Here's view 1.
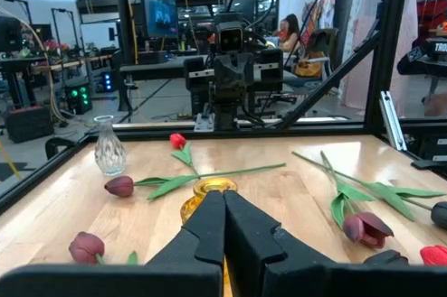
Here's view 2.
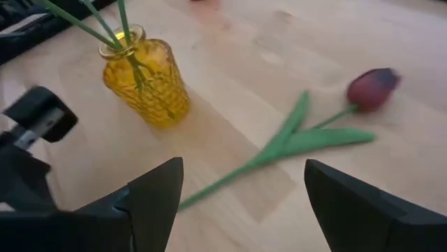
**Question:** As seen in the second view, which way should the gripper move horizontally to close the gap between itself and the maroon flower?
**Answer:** right

